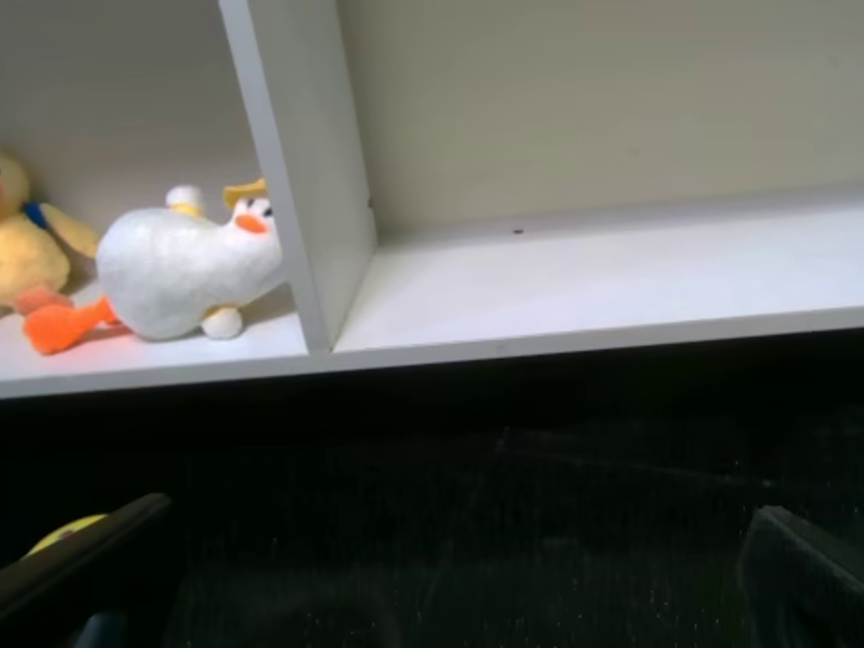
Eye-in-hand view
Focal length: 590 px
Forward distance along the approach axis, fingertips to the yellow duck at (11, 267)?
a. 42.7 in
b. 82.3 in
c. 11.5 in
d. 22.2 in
c
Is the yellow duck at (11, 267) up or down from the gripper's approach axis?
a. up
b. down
b
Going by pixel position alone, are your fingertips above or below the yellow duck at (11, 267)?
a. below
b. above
a
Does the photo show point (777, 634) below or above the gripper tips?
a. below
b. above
a
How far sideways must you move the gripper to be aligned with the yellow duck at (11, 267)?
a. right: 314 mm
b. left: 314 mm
b
